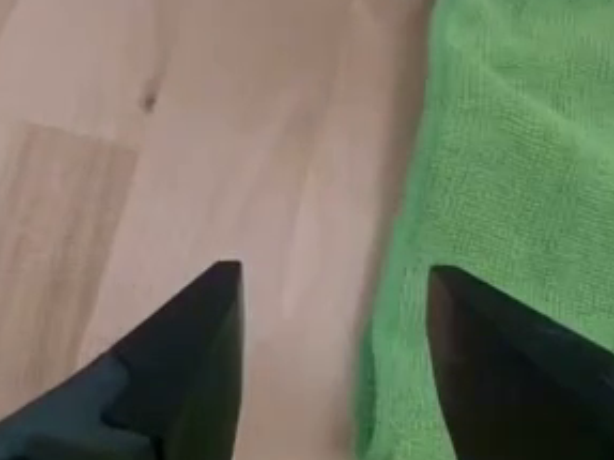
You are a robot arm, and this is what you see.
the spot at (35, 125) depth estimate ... 18.6cm
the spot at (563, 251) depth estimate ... 21.6cm
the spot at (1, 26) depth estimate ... 19.0cm
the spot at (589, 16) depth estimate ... 23.8cm
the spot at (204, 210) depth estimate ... 19.2cm
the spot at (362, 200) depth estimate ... 20.4cm
